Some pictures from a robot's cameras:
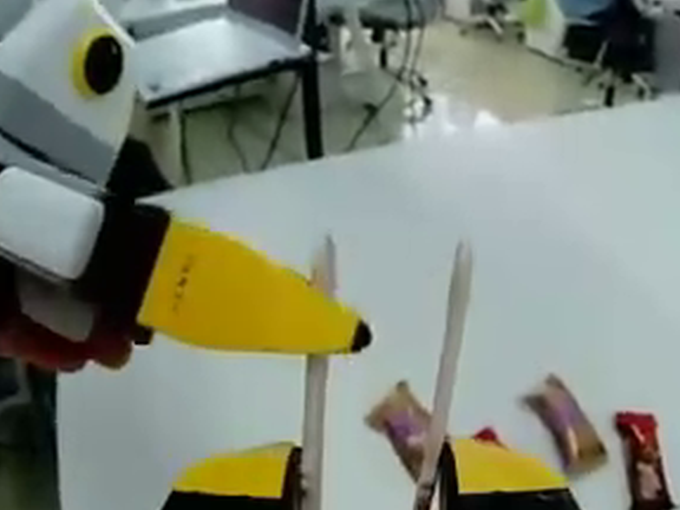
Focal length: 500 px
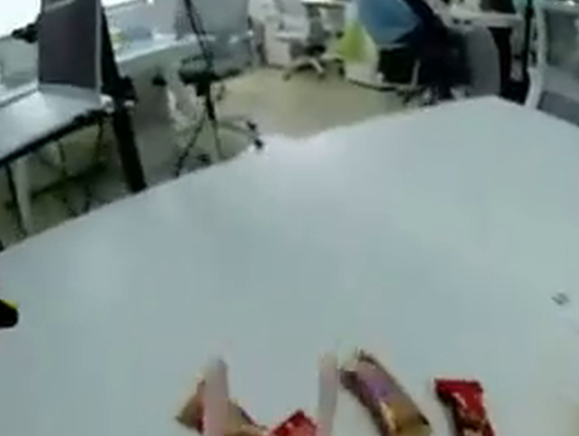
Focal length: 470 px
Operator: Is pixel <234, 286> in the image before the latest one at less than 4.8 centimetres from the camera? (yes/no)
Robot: no
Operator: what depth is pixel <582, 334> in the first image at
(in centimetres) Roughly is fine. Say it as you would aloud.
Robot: forty-one centimetres
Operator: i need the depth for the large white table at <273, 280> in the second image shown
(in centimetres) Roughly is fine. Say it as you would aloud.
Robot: forty-six centimetres
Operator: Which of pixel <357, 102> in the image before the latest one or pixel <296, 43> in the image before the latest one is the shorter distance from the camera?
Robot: pixel <296, 43> in the image before the latest one
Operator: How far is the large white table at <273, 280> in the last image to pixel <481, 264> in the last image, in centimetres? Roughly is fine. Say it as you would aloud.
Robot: twenty-two centimetres
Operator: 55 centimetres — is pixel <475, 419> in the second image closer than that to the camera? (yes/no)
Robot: yes
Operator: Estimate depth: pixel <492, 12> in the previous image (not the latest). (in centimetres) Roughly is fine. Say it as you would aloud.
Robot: three hundred ninety-five centimetres
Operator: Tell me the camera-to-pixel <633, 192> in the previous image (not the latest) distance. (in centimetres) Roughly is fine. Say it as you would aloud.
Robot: fifty-nine centimetres
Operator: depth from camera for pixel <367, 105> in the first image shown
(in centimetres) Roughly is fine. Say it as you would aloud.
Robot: two hundred sixty-nine centimetres
